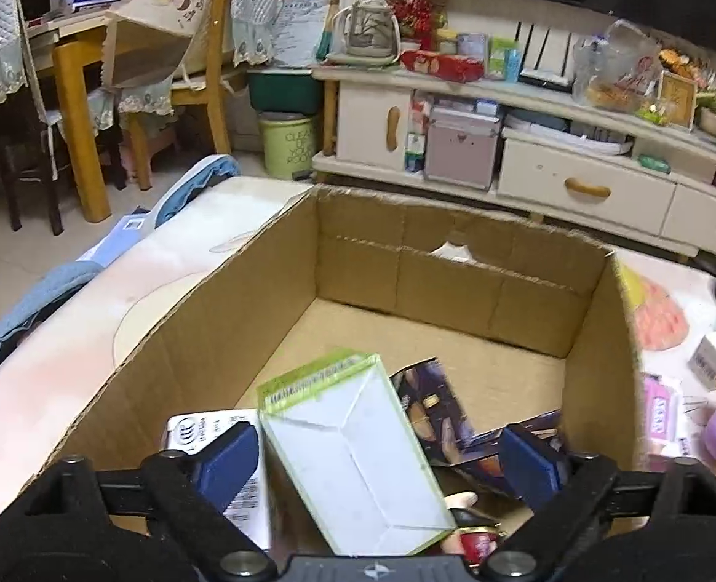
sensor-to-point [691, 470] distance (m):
0.07
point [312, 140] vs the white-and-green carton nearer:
white-and-green carton
